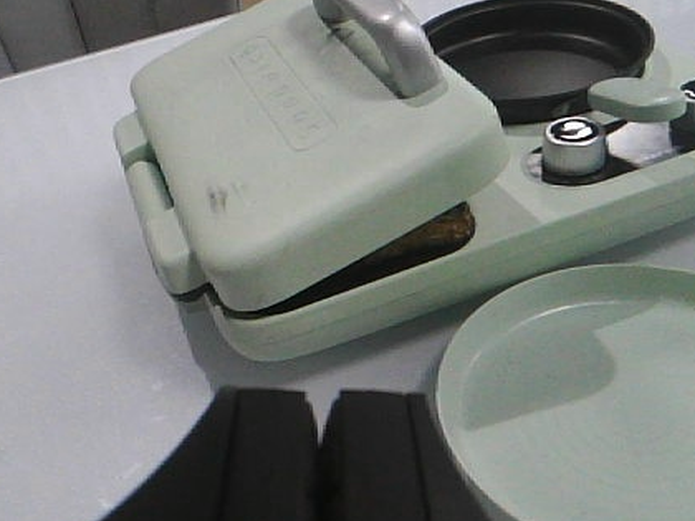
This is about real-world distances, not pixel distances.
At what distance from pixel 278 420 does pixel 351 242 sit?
0.941ft

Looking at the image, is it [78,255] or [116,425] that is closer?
[116,425]

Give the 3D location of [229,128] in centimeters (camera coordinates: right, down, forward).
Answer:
(-6.7, -7.5, 45.9)

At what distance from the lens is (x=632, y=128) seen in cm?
48.3

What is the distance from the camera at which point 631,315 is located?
0.441m

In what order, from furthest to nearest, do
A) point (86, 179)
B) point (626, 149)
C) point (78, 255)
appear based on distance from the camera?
point (86, 179) > point (78, 255) > point (626, 149)

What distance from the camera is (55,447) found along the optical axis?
1.408ft

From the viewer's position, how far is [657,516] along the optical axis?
34.6cm

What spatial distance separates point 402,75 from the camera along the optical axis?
1.348 ft

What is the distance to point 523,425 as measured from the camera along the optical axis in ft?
1.286

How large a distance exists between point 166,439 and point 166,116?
19.6cm

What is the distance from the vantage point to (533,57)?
0.593m

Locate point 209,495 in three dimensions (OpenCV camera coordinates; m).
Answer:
(-0.015, 0.025, 0.086)

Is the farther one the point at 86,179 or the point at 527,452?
the point at 86,179

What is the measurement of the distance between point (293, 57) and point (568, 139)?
168 millimetres

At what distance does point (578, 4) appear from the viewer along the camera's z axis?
0.600 metres

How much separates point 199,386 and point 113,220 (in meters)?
0.204

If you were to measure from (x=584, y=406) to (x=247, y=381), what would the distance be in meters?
0.178

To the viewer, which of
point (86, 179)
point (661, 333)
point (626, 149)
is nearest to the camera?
point (661, 333)

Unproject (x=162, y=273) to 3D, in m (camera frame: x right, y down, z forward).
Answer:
(-0.095, 0.007, 0.416)

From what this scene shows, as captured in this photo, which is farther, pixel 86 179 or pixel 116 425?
pixel 86 179

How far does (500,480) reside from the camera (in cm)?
36.9

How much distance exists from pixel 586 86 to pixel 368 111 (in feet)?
0.642
